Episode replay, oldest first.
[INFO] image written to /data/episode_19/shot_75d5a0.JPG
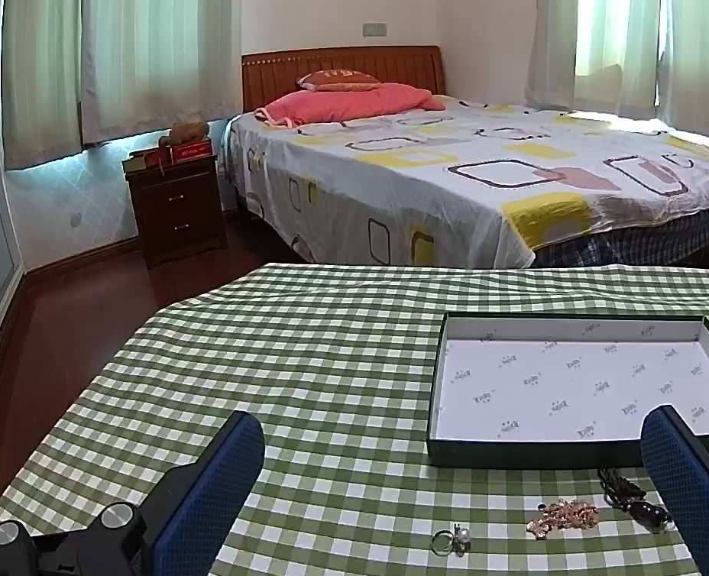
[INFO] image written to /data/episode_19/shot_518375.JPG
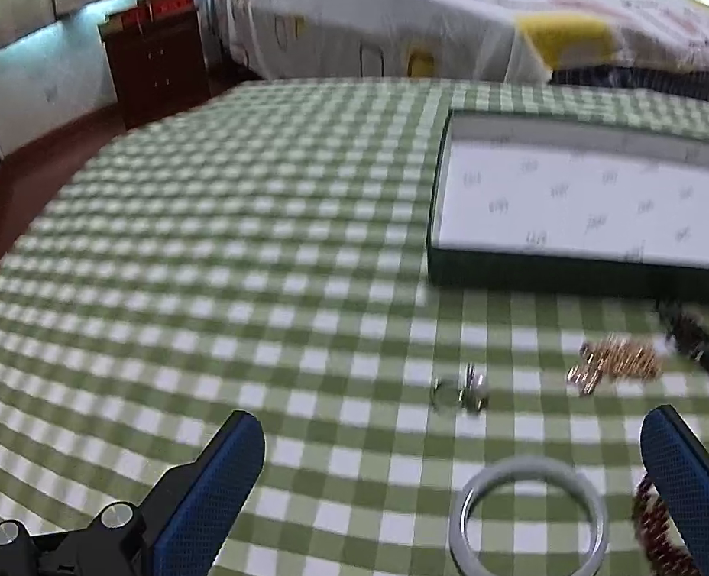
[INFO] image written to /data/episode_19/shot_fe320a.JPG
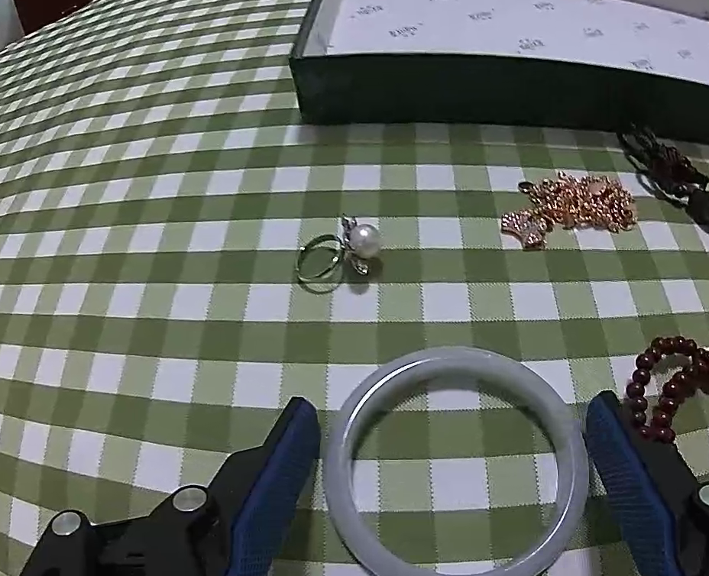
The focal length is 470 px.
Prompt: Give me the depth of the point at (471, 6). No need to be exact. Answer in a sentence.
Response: The point at (471, 6) sits 1 foot from the camera.

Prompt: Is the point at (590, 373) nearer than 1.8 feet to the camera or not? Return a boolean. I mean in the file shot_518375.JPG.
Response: true

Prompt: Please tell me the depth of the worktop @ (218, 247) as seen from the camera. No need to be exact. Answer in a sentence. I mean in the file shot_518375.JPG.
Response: Measured from the camera, the worktop @ (218, 247) is 1 foot away.

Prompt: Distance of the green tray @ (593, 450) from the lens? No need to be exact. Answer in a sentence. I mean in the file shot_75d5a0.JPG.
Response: Measured from the camera, the green tray @ (593, 450) is 1 foot away.

